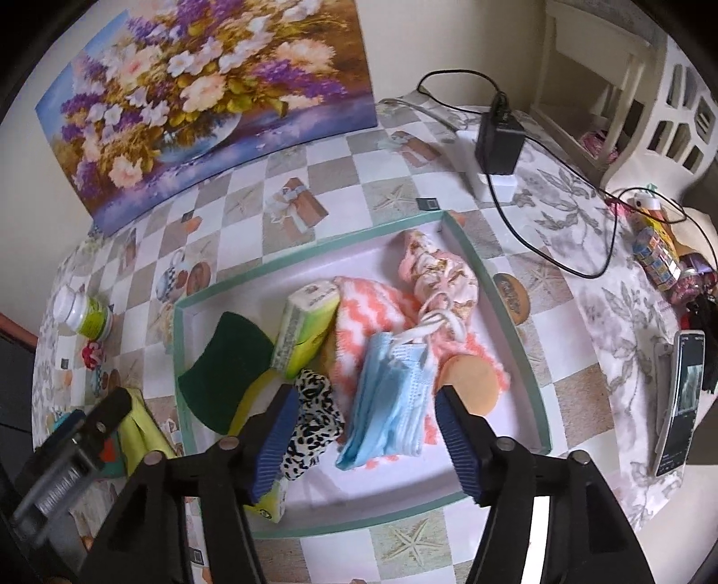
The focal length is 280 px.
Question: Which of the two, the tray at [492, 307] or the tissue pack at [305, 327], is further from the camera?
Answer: Farther: the tray

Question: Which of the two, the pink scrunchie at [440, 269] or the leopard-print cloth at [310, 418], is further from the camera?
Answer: Farther: the pink scrunchie

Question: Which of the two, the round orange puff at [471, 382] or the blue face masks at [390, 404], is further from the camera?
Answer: Farther: the round orange puff

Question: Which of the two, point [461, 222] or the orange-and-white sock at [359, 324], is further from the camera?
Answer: Farther: point [461, 222]

